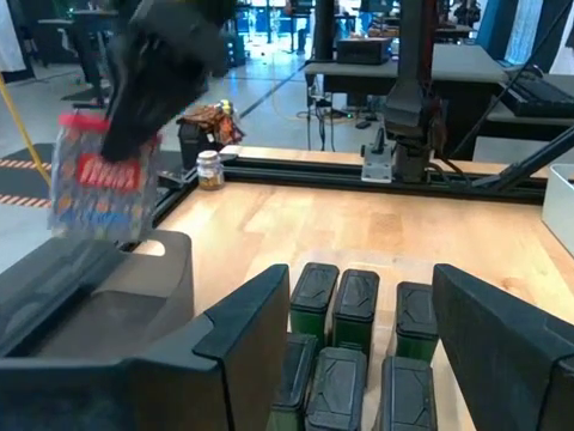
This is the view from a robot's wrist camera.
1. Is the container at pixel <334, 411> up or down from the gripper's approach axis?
Down.
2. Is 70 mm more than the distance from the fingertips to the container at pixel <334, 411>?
No.
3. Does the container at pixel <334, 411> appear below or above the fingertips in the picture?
Below.
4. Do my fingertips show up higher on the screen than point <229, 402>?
Yes.
